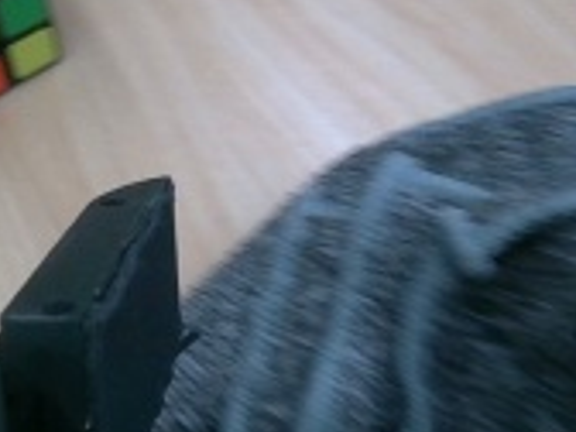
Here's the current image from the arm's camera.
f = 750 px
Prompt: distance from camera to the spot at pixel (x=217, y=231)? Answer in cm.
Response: Approx. 21.6 centimeters.

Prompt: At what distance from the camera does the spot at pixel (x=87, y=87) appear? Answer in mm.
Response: Approx. 238 millimeters.

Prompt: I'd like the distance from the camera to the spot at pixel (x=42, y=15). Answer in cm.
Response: Approx. 22.1 centimeters.

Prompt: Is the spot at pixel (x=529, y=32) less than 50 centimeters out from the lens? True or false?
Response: True.

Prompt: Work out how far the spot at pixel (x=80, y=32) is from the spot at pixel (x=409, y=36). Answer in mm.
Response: Approx. 114 millimeters.

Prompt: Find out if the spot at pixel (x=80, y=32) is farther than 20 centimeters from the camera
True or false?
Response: True.

